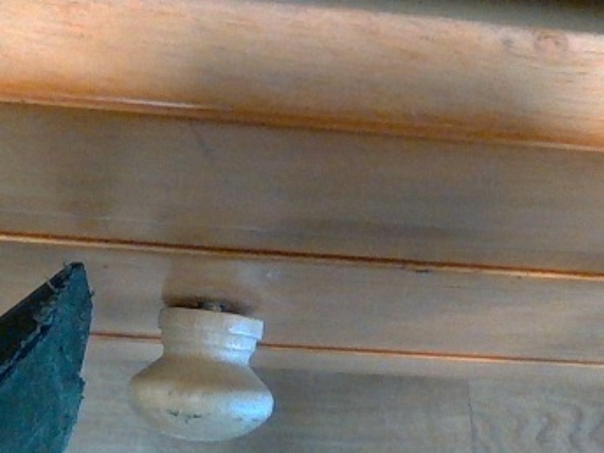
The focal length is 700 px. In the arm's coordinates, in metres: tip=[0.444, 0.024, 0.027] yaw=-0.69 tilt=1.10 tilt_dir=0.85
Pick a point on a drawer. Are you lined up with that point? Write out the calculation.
Drawer: pixel (309, 71)
Going straight down, the gripper lands at: (365, 281)
Error right in the picture ≈ -0.011 m
Error up in the picture ≈ 0.004 m
Picture right, in the arm's axes = (cos(yaw), sin(yaw)) = (cos(-0.69), sin(-0.69)) = (0.771, -0.637)
Picture up, in the arm's axes = (-sin(yaw), cos(yaw)) = (0.637, 0.771)
Move = error right · picture right + error up · picture up = -0.011 · (0.771, -0.637) + 0.004 · (0.637, 0.771) = (-0.006, 0.010) m
Target = tip + move = (0.444, 0.024) + (-0.006, 0.010) = (0.438, 0.034) m
Length of the move = √((-0.006)² + 0.010²) = 0.012 m
Lined up (within 0.02 m)? 0.012 < 0.02, so yes
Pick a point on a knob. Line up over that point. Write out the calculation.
Knob: pixel (202, 373)
Going straight down, the gripper lands at: (365, 281)
Error right in the picture ≈ -0.024 m
Error up in the picture ≈ -0.009 m
Picture right, in the arm's axes = (cos(yaw), sin(yaw)) = (cos(-0.69), sin(-0.69)) = (0.771, -0.637)
Picture up, in the arm's axes = (-sin(yaw), cos(yaw)) = (0.637, 0.771)
Move = error right · picture right + error up · picture up = -0.024 · (0.771, -0.637) + (-0.009) · (0.637, 0.771) = (-0.024, 0.008) m
Target = tip + move = (0.444, 0.024) + (-0.024, 0.008) = (0.420, 0.032) m
Length of the move = √((-0.024)² + 0.008²) = 0.025 m
Lined up to begin with (within 0.02 m)? 0.025 ≥ 0.02, so no
